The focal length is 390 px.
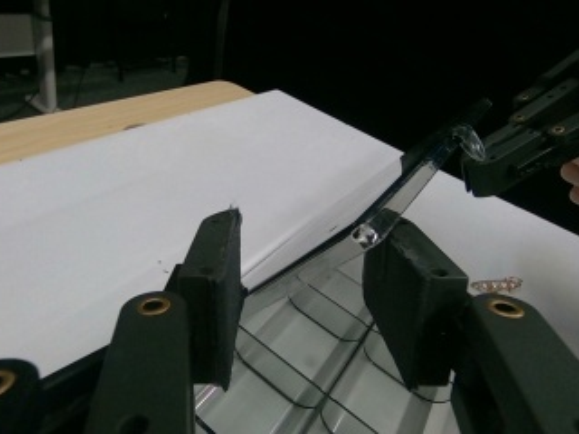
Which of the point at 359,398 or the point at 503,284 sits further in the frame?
the point at 503,284

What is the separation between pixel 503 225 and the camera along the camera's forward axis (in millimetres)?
465

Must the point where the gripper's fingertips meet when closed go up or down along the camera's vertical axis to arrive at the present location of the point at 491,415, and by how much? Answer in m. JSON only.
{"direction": "down", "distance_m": 0.021}

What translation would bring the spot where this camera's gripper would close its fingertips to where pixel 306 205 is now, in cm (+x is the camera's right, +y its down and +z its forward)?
(1.2, -1.9, 26.7)

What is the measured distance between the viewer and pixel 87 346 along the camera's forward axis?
208 millimetres

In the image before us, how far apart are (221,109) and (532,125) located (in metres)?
0.366

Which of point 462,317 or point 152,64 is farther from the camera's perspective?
point 152,64

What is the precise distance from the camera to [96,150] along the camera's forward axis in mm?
354

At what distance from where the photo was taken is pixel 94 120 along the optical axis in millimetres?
439

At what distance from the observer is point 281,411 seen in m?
0.212

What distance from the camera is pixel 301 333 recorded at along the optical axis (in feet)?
0.840

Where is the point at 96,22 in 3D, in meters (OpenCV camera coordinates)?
(-0.981, -0.989, 1.936)

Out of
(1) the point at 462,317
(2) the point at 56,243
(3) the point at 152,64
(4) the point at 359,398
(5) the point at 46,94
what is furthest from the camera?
(3) the point at 152,64

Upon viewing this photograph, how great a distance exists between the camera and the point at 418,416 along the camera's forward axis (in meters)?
0.236

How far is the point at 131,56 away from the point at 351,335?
92.16 inches

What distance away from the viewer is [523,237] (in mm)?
455

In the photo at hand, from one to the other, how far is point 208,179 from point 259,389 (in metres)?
0.209

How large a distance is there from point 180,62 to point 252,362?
2.621m

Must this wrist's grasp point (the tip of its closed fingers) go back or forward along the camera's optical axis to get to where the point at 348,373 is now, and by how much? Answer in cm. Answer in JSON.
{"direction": "forward", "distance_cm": 13.0}

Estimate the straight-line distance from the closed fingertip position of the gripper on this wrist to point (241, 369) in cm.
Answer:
14.0

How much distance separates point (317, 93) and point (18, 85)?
4.739 feet

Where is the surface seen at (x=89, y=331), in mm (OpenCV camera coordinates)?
(-113, 65, 215)

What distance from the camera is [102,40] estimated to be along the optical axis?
2.005 meters

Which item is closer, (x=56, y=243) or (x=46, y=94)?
(x=56, y=243)

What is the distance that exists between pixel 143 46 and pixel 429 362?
249.3 cm

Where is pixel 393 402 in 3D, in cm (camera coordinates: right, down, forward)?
(6.2, 11.1, 23.8)

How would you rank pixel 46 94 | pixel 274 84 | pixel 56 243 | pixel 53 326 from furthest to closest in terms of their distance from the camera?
1. pixel 46 94
2. pixel 274 84
3. pixel 56 243
4. pixel 53 326
